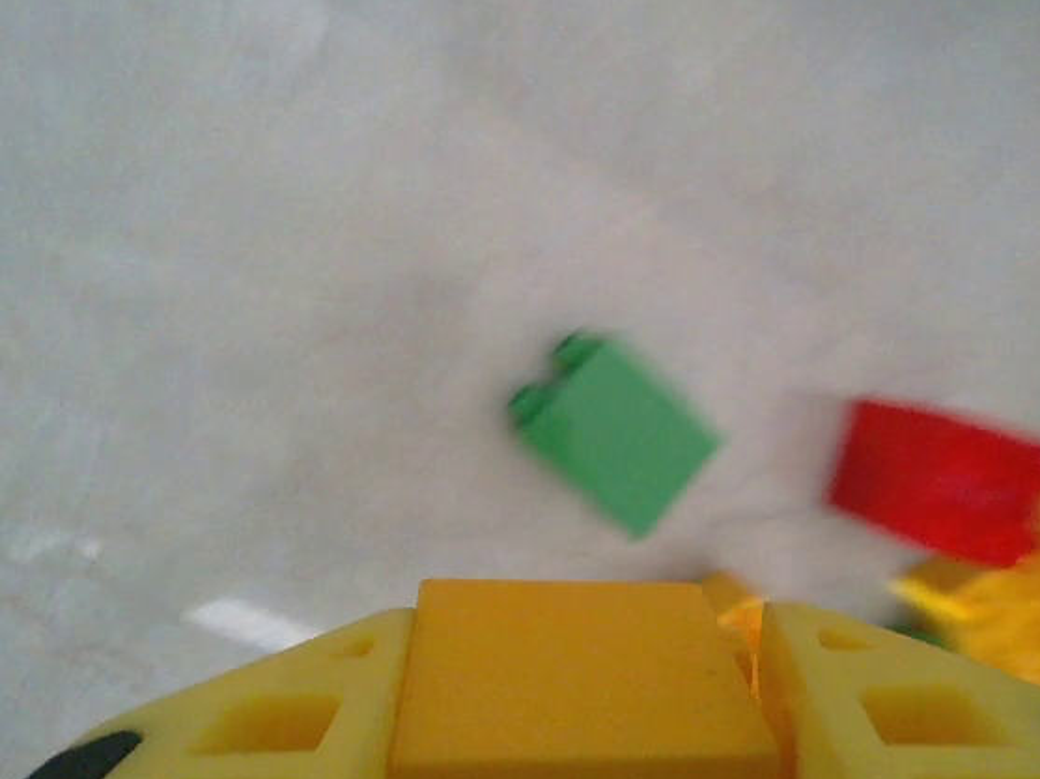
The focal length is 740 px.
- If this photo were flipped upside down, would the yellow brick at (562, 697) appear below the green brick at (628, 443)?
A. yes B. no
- B
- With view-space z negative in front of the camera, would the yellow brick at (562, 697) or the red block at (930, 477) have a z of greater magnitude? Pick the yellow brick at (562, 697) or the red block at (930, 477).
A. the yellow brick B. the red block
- B
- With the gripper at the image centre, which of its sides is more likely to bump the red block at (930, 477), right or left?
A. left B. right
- B
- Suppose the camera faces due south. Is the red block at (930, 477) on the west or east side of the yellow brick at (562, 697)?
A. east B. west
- B
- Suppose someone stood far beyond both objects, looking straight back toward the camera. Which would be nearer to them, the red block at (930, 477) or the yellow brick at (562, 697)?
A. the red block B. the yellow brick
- A
